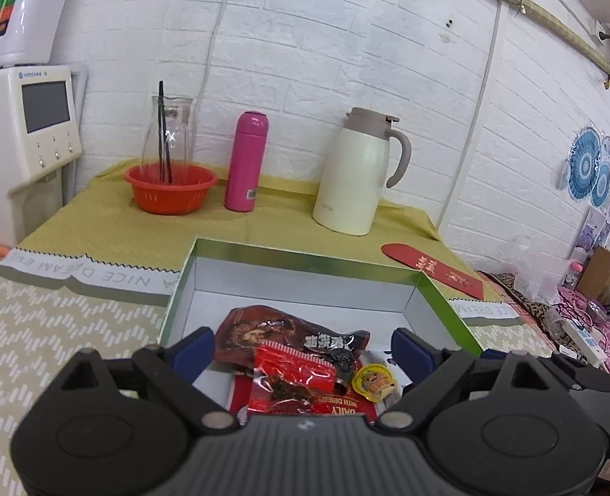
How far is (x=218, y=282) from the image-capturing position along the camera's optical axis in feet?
1.108

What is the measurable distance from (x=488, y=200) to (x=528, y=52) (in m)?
0.519

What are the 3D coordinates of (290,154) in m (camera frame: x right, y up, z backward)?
(-0.032, 0.209, -0.662)

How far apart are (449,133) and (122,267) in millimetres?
776

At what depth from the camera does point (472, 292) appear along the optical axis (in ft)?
1.672

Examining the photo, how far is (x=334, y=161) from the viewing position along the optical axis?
604mm

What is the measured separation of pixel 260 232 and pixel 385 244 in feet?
0.871

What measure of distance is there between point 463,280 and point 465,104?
1.542 feet

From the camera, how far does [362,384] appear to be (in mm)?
244

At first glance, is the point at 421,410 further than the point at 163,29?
No

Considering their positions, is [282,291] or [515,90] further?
[515,90]

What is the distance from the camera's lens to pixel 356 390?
0.241 m

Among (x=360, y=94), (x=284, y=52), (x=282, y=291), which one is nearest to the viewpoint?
(x=282, y=291)

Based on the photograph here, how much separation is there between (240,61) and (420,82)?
1.378ft

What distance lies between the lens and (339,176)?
59.9 centimetres

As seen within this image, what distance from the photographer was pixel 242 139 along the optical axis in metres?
0.547

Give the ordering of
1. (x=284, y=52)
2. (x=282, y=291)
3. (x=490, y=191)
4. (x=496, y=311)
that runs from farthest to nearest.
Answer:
1. (x=490, y=191)
2. (x=284, y=52)
3. (x=496, y=311)
4. (x=282, y=291)

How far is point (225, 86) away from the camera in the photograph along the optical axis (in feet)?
1.861

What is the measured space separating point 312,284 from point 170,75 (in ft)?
1.765

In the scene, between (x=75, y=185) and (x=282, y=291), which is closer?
(x=282, y=291)

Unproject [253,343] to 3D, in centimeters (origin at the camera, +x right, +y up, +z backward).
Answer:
(-4.6, -8.4, -25.9)

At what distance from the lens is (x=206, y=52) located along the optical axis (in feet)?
1.716

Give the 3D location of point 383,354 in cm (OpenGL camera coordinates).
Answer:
(7.9, -10.6, -28.5)
